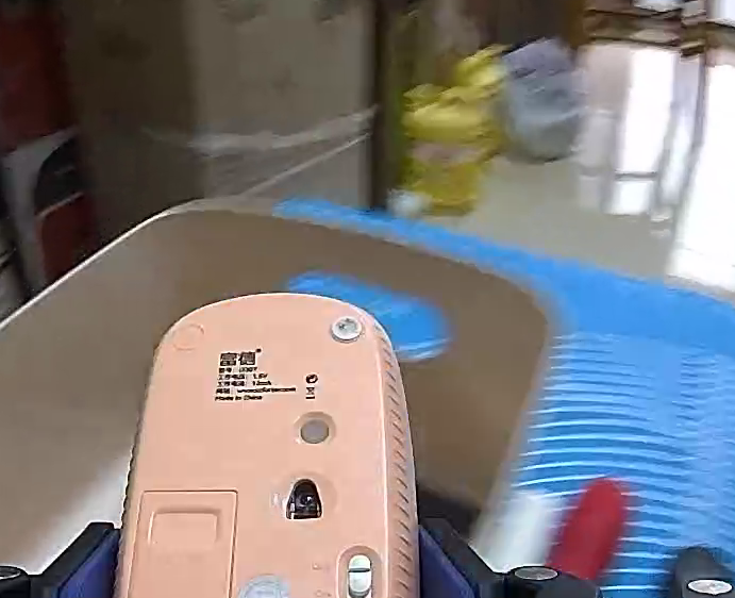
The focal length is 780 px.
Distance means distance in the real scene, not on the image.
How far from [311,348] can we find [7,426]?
233 millimetres

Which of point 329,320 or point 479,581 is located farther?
point 329,320

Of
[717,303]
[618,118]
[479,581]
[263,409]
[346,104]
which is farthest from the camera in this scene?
[618,118]

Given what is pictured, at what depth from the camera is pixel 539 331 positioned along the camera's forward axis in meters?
0.312

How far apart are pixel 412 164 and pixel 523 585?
1465 mm

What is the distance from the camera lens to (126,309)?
1.202ft

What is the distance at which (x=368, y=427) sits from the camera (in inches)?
4.80

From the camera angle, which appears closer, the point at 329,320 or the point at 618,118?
the point at 329,320

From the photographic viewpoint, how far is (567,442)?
1.380 ft

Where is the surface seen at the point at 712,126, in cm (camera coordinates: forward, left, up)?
(207.5, -98.2, 49.6)

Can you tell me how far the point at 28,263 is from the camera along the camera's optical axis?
45.15 inches

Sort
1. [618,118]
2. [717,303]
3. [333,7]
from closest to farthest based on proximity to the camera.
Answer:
[717,303] → [333,7] → [618,118]

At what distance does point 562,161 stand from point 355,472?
180.2cm

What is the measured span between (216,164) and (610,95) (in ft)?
5.108

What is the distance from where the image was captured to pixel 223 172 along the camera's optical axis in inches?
40.31

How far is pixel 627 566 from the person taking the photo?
0.351 m

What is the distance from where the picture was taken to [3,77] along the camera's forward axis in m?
0.993

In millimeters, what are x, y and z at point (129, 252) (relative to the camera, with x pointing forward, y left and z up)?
(360, 110, 22)

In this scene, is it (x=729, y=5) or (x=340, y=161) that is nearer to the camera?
(x=340, y=161)

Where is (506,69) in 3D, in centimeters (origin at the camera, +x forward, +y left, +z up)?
(178.6, -33.1, 53.2)

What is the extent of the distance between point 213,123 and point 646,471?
74.0 centimetres

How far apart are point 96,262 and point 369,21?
979 millimetres

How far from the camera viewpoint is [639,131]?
78.92 inches
